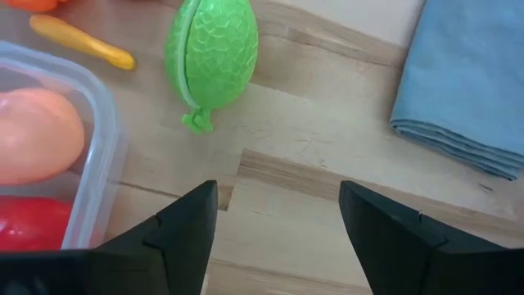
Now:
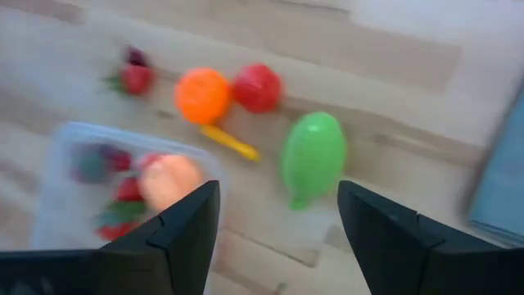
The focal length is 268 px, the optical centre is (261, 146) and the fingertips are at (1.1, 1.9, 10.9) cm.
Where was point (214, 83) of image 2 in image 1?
out of view
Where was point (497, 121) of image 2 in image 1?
[412, 18]
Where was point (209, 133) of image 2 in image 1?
[47, 30]
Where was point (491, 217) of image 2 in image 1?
[415, 112]
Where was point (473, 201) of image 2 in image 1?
[395, 101]
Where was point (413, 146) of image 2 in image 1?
[330, 44]
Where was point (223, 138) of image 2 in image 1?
[76, 38]
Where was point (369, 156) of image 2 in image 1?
[283, 57]
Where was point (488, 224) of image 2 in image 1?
[412, 120]
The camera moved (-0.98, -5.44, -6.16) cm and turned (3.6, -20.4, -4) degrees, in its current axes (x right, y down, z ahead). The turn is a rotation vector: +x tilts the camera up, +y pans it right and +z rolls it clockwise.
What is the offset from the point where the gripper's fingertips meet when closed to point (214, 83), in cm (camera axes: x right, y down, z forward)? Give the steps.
Match in image 1: out of view, so can't triangulate
Depth ≈ 23.5 cm
Right of the camera = (x − centre x) × depth ÷ focal length = (214 − 261) × 23.5 ÷ 268 = -4.1 cm
Down from the camera = (y − centre y) × depth ÷ focal length = (83 − 146) × 23.5 ÷ 268 = -5.5 cm
From the fingertips = (right, down, depth) − fingertips = (-4.1, -5.5, 23.5) − (1.1, 1.9, 10.9) = (-5.2, -7.4, 12.6) cm
If I closed now, would that point be between the fingertips? no
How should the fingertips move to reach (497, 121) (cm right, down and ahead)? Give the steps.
Match in image 1: (412, 18)
Lens distortion: small
Without the rotation = (412, 18) rotated by (-3.6, 20.4, 4) degrees = (581, 16)
Shift in y = 16 − 121 = -105 px
Pixels from centre = 16 − 146 = -130 px
Depth = (focal length × move down − pixels from centre × move ahead) ÷ shift = (268 × (-5.44) − (-130) × (-6.16)) ÷ (-105) = (-1457.92 − 800.8) ÷ (-105) = -2258.72 ÷ (-105) = 21.5 cm
Right of the camera ≈ 19.2 cm
Down from the camera ≈ -2.0 cm
From the fingertips = (right, down, depth) − fingertips = (19.2, -2.0, 21.5) − (1.1, 1.9, 10.9) = (18.1, -3.9, 10.6) cm
If I closed now, would that point be between the fingertips? no
